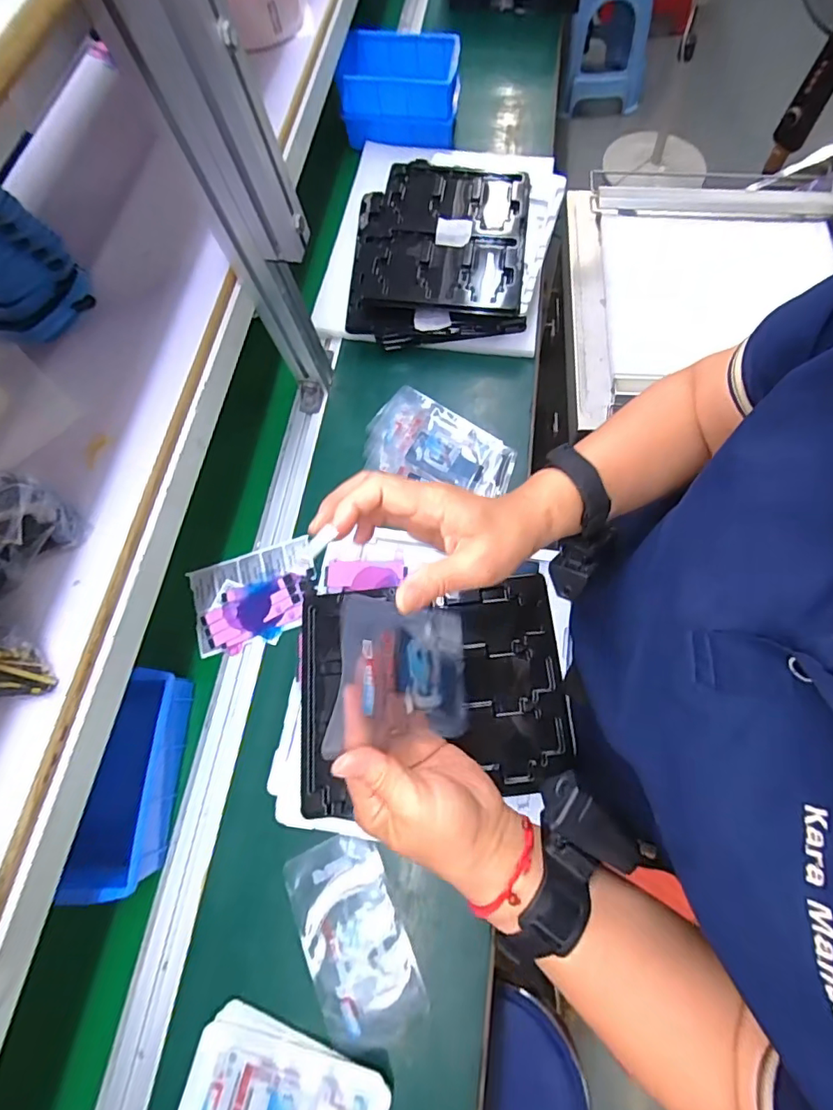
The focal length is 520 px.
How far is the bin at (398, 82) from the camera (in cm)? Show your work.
Endpoints: (337, 89), (460, 89)
Physical span ≈ 21.5 cm
Span in pixels = 460 − 337 = 123 px
Distance from the camera = focal length × physical span ÷ span in pixels = 520 × 21.5 ÷ 123 = 90.9 cm
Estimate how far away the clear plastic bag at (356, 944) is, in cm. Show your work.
Endpoints: (321, 841), (388, 1049)
Physical span ≈ 21.5 cm
Span in pixels = √((388 − 321)² + (1049 − 841)²) = 219 px
Distance from the camera = focal length × physical span ÷ span in pixels = 520 × 21.5 ÷ 219 = 51.1 cm
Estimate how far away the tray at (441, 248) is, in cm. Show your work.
Endpoints: (358, 236), (525, 236)
Physical span ≈ 25.0 cm
Span in pixels = 525 − 358 = 167 px
Distance from the camera = focal length × physical span ÷ span in pixels = 520 × 25.0 ÷ 167 = 77.8 cm
